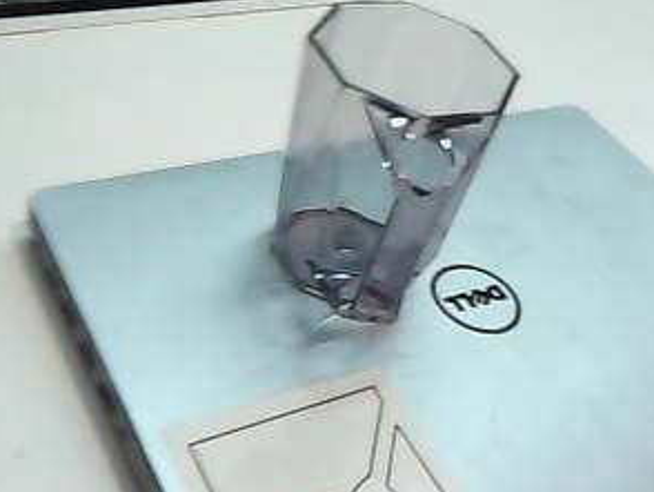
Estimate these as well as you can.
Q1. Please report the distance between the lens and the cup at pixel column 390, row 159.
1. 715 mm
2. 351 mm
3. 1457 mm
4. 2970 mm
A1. 2

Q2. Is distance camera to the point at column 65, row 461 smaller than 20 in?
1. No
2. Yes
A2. 2

